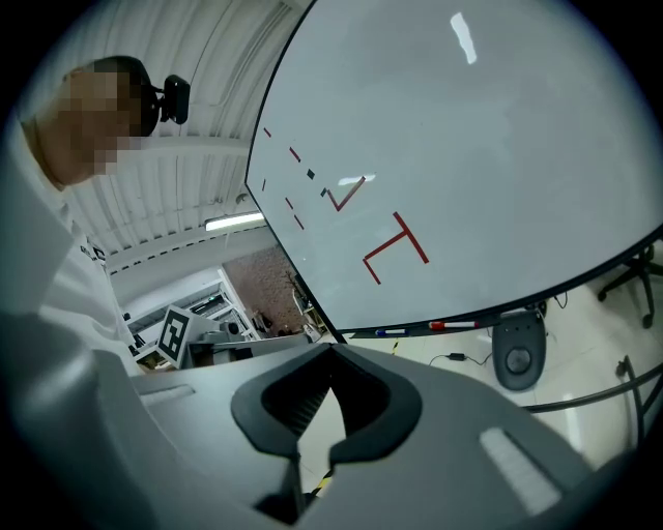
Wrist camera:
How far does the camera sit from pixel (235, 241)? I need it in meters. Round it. around 2.93 meters
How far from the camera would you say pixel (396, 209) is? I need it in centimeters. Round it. around 29 centimeters
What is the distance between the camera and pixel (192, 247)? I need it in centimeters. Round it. around 233 centimeters
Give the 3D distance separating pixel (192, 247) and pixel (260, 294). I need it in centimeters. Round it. around 275 centimeters
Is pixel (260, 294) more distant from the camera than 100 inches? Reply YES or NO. YES
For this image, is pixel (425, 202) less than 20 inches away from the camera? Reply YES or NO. YES
